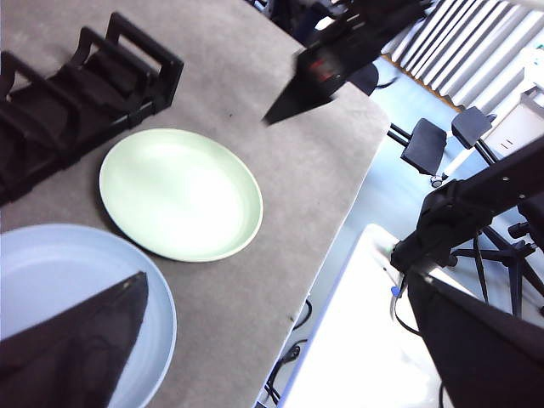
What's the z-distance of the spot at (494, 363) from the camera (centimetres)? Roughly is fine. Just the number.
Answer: 9
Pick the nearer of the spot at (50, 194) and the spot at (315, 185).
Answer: spot at (50, 194)
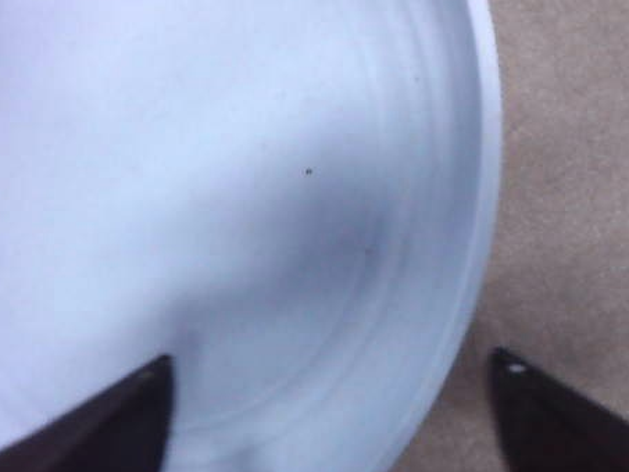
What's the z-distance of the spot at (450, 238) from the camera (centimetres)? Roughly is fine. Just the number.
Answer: 15
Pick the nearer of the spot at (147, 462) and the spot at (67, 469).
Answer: spot at (67, 469)
